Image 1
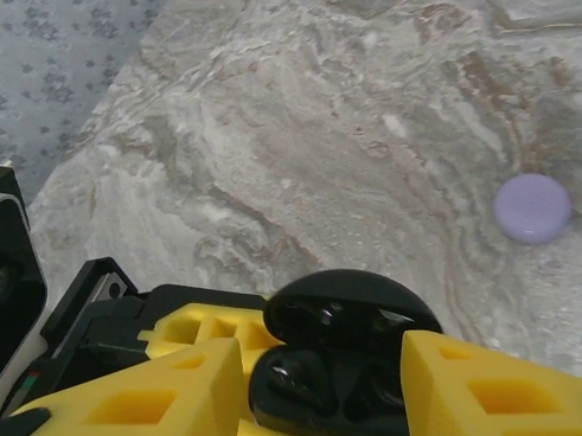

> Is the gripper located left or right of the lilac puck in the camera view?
left
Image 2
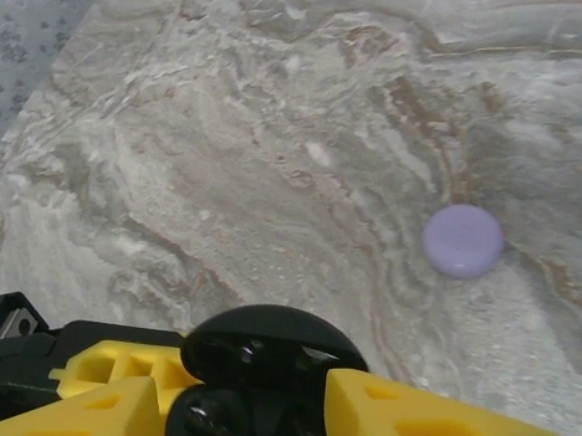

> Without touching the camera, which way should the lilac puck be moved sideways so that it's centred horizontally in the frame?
left
